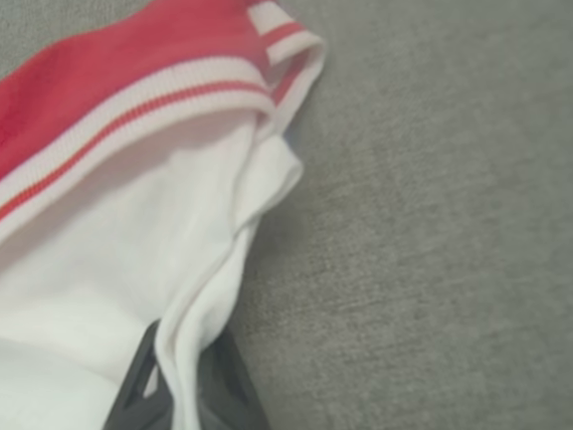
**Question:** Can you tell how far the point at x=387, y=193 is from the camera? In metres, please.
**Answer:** Roughly 0.104 metres.

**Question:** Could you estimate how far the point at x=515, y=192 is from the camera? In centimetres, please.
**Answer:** Looks like 10.0 centimetres.

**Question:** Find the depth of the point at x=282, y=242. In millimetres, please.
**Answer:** About 101 millimetres.

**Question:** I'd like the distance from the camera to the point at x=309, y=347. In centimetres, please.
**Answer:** About 8.9 centimetres from the camera.

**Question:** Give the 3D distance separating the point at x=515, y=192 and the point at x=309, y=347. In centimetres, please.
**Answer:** It comes to 4.6 centimetres.

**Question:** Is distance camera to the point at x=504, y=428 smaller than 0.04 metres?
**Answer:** no

